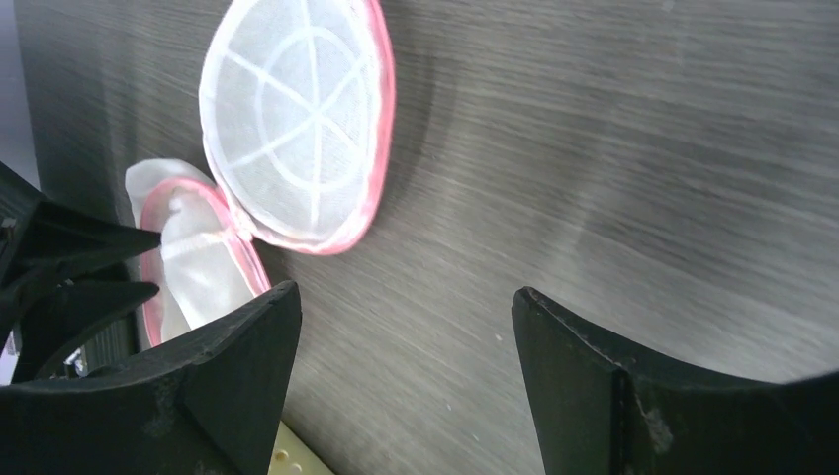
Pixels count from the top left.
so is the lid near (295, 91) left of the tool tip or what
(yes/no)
yes
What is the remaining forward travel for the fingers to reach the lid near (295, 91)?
Still 142 mm.
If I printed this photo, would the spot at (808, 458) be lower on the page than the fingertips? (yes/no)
Yes.
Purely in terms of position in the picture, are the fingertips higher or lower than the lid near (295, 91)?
In the picture, the fingertips appear lower than the lid near (295, 91).
